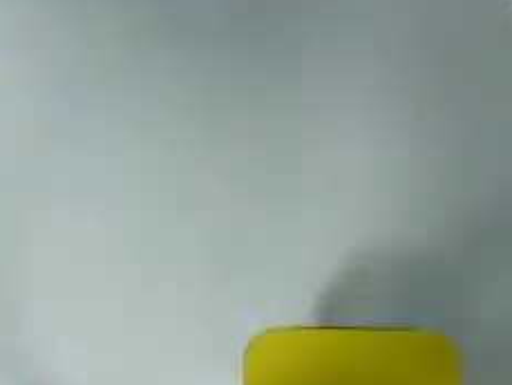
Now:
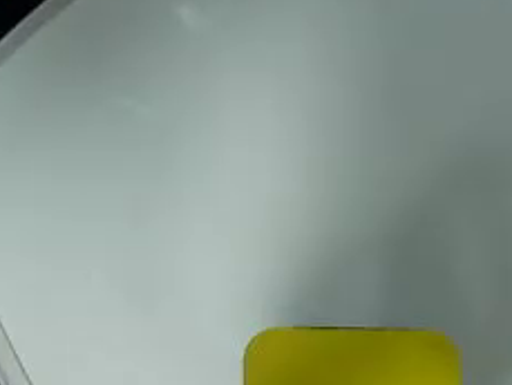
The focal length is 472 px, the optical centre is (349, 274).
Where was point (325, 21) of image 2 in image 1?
[110, 18]
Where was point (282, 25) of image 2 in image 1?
[81, 20]
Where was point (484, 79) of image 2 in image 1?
[213, 83]
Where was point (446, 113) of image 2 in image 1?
[163, 114]
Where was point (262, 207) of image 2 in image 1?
[15, 176]
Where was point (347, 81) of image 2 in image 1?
[101, 76]
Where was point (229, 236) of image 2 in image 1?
out of view
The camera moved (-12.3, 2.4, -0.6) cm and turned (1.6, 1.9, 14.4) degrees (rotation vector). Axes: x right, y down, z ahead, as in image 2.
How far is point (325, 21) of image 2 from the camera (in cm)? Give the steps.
In image 1: (110, 18)
Lens distortion: too large to triangulate
Depth by eye ≈ 16.8 cm
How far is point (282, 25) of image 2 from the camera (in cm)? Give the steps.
In image 1: (81, 20)
Lens distortion: too large to triangulate
Depth by eye ≈ 16.8 cm
